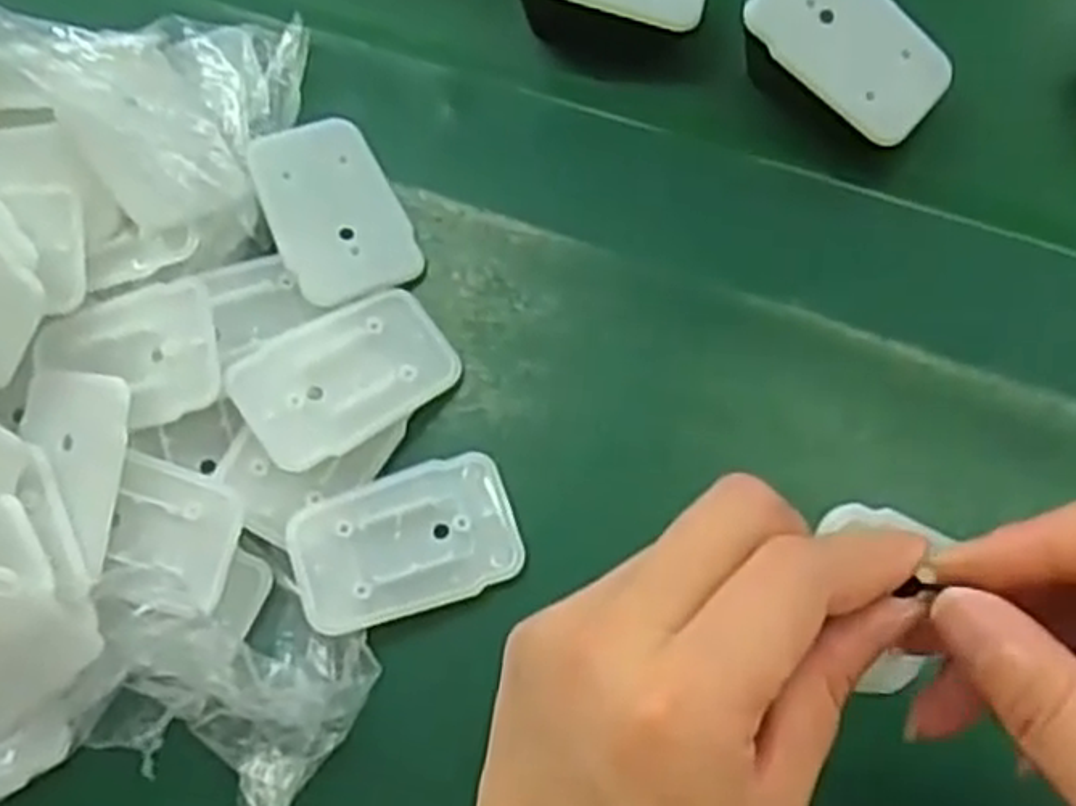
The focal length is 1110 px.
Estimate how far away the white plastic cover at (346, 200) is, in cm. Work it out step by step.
Endpoints: (301, 125), (366, 294)
True size ≈ 6.2 cm
Apparent size = √((366 − 301)² + (294 − 125)²) = 181 px
Distance from the camera = focal length × true size ÷ apparent size = 1110 × 6.2 ÷ 181 = 38.0 cm
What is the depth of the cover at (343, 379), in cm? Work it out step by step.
Endpoints: (251, 430), (433, 321)
True size ≈ 6.9 cm
Apparent size = √((433 − 251)² + (430 − 321)²) = 212 px
Distance from the camera = focal length × true size ÷ apparent size = 1110 × 6.9 ÷ 212 = 36.1 cm
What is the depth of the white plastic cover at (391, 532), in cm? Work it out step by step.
Endpoints: (295, 578), (512, 509)
True size ≈ 7.2 cm
Apparent size = √((512 − 295)² + (578 − 509)²) = 228 px
Distance from the camera = focal length × true size ÷ apparent size = 1110 × 7.2 ÷ 228 = 35.1 cm
